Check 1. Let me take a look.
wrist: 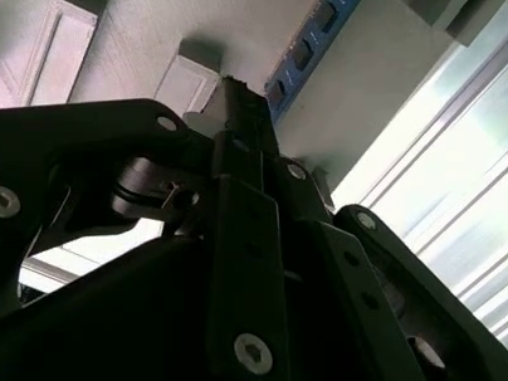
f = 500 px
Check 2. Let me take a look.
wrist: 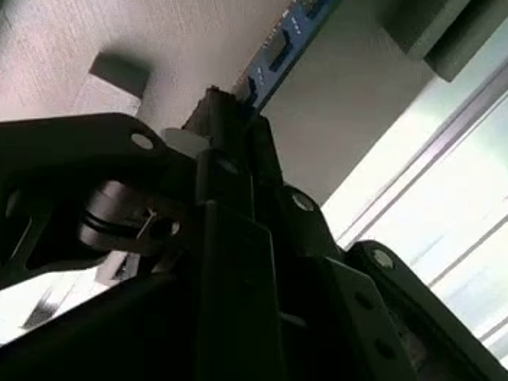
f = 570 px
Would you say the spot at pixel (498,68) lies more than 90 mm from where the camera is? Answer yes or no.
Yes
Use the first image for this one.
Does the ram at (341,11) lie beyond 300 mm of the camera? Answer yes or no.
No
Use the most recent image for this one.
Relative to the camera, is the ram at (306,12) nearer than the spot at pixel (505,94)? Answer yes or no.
Yes
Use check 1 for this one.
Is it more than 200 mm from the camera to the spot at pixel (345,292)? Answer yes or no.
No
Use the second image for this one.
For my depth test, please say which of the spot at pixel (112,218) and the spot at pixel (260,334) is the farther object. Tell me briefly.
The spot at pixel (112,218).
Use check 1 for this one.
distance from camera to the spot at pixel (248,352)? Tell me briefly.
Estimated at 70 mm.
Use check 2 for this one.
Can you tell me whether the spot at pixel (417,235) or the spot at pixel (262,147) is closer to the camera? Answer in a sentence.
That's the spot at pixel (262,147).
